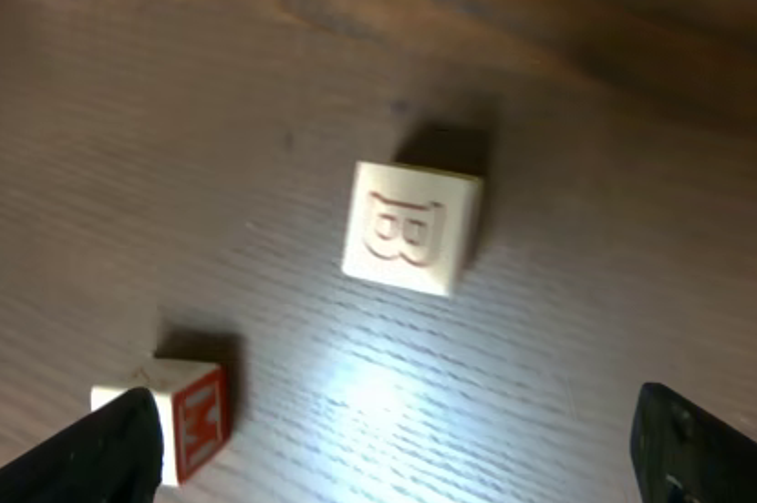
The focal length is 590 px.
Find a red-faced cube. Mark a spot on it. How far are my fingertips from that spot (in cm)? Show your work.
Where the fingertips would meet: pixel (383, 438), depth ~ 9.5 cm
Red-faced cube: pixel (185, 381), depth ~ 19.0 cm
Ahead = object depth - fingertip depth = 19.0 - 9.5 = 9.5 cm
Right of the fingertips ~ -6.4 cm
Down from the fingertips ~ 1.7 cm
Total distance = sqrt(ahead**2 + right**2 + down**2) = sqrt(9.5**2 + (-6.4)**2 + 1.7**2) = 11.6 cm
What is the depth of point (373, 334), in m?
0.190
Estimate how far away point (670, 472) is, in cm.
8.3
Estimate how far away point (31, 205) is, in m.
0.221
